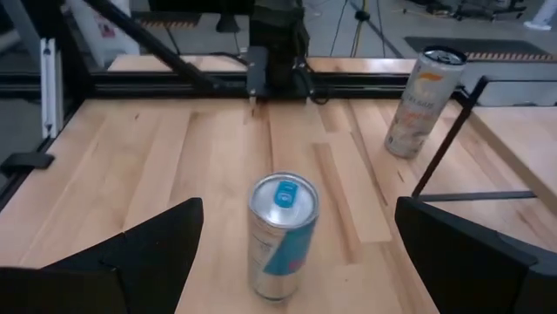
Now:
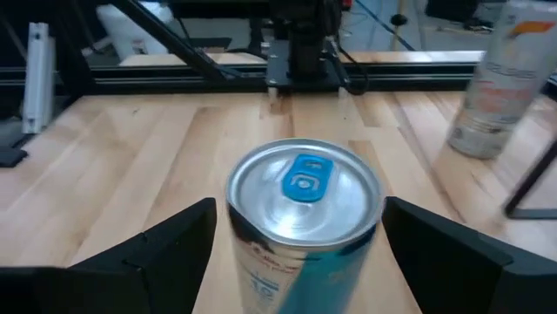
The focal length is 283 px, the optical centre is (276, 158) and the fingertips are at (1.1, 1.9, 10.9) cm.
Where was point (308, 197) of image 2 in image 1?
[286, 205]
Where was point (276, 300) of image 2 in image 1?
[271, 252]
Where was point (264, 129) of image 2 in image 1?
[247, 133]
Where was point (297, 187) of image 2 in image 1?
[281, 199]
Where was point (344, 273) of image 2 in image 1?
[303, 239]
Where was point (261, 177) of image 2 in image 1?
[264, 194]
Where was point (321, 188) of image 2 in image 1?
[292, 200]
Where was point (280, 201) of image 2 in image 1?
[273, 207]
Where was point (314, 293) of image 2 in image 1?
[287, 247]
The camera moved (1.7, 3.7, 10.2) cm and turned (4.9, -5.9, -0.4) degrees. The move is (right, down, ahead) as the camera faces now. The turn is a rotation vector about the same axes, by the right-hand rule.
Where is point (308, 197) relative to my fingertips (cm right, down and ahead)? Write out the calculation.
Same point in image 1: (286, 205)
Lens distortion: small
Without the rotation = (286, 205) rotated by (-4.9, 5.9, 0.4) degrees = (315, 231)
Shift in y = 231 - 197 = 34 px
Pixels from centre = 231 - 158 = 73 px
Depth = (focal length * move down - pixels from centre * move ahead) / shift = (283 * 3.7 - 73 * 10.2) / 34 = (1047.1 - 744.6) / 34 = 302.5 / 34 = 8.9 cm
Right of the camera = (x - centre x) * depth / focal length = (308 - 276) * 8.9 / 283 = 1.0 cm
Down from the camera = (y - centre y) * depth / focal length = (197 - 158) * 8.9 / 283 = 1.2 cm
From the fingertips = (right, down, depth) - fingertips = (1.0, 1.2, 8.9) - (1.1, 1.9, 10.9) = (-0.1, -0.7, -2.0) cm
Would the fingertips close on that exact spot? maybe
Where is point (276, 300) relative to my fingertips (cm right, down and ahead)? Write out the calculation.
Same point in image 1: (271, 252)
Lens distortion: small
Without the rotation = (271, 252) rotated by (-4.9, 5.9, 0.4) degrees = (300, 280)
Shift in x = 300 - 276 = 24 px
Pixels from centre = 300 - 276 = 24 px
Depth = (focal length * move right - pixels from centre * move ahead) / shift = (283 * 1.7 - 24 * 10.2) / 24 = (481.1 - 244.8) / 24 = 236.3 / 24 = 9.8 cm
Right of the camera = (x - centre x) * depth / focal length = (276 - 276) * 9.8 / 283 = 0.0 cm
Down from the camera = (y - centre y) * depth / focal length = (300 - 158) * 9.8 / 283 = 4.9 cm
From the fingertips = (right, down, depth) - fingertips = (0.0, 4.9, 9.8) - (1.1, 1.9, 10.9) = (-1.1, 3.0, -1.1) cm
Would the fingertips close on that exact spot? no
